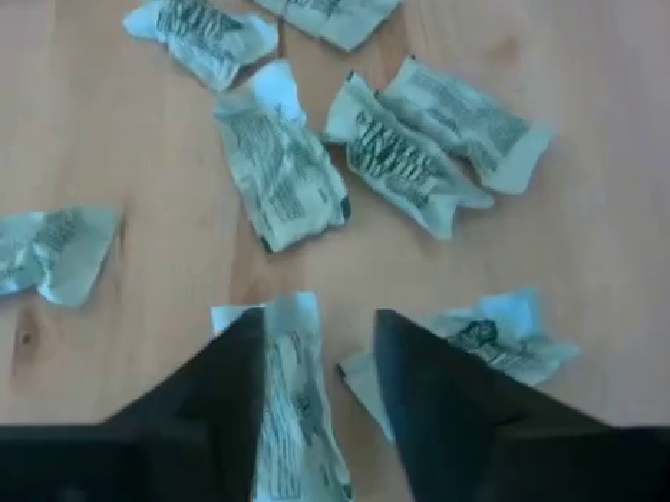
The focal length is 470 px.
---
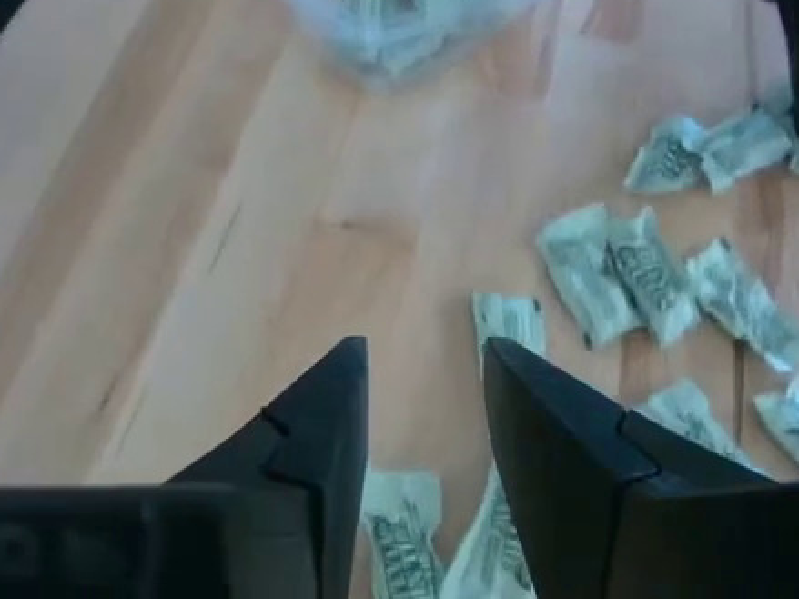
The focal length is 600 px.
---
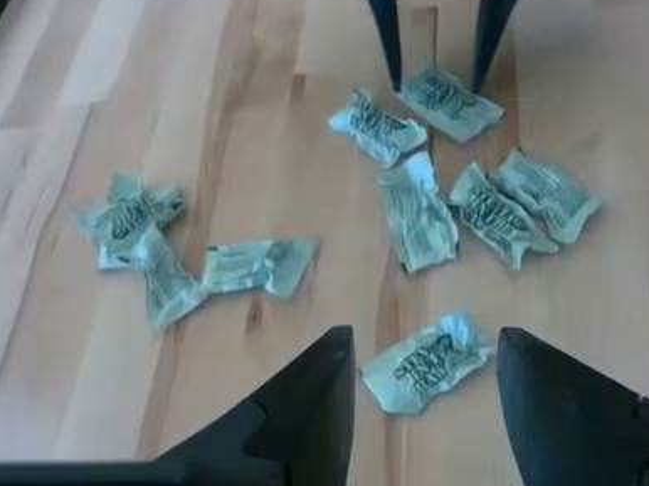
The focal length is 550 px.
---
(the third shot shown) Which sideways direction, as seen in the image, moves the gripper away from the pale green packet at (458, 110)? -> Left
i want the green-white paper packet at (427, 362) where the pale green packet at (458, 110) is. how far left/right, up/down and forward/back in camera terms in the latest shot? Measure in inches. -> 0.8 in to the right, 4.7 in up, 2.4 in forward
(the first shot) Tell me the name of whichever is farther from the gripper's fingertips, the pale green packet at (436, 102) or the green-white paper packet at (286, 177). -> The pale green packet
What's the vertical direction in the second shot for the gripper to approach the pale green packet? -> Down
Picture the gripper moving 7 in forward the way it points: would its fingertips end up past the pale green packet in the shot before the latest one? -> Yep
